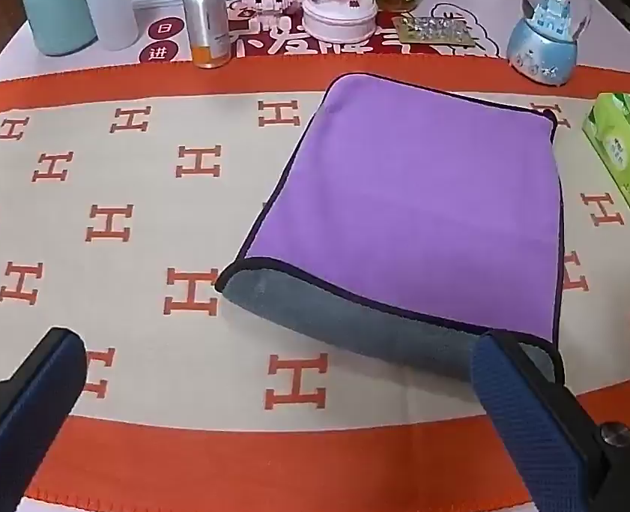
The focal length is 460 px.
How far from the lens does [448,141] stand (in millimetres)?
496

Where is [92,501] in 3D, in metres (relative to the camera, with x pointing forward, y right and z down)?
(0.295, -0.166, 0.198)

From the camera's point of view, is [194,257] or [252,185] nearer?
[194,257]

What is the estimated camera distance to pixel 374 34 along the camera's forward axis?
0.62 m

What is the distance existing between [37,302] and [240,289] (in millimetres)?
199

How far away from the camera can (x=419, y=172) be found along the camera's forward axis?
1.541 ft

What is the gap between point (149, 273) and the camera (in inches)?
15.89

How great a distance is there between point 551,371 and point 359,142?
0.30 meters

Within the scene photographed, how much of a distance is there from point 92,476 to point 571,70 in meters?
0.73

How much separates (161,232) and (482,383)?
0.37 metres

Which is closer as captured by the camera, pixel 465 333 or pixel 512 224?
pixel 465 333

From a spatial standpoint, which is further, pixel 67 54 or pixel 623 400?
pixel 67 54

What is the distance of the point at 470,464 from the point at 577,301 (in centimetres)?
19.2

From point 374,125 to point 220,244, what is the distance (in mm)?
219

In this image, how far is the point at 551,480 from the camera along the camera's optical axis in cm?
7.8

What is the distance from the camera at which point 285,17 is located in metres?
0.60

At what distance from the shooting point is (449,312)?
15.27 inches

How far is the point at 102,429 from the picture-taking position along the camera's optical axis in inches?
12.88

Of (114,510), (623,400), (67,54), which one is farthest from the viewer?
(67,54)

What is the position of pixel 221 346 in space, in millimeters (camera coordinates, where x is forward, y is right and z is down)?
(372, -76, 75)

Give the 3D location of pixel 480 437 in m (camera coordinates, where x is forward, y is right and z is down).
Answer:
(0.337, 0.134, 0.148)

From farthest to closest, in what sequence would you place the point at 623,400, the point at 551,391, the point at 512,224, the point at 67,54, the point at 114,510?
the point at 67,54
the point at 512,224
the point at 623,400
the point at 114,510
the point at 551,391

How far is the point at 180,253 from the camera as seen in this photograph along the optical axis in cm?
41.6
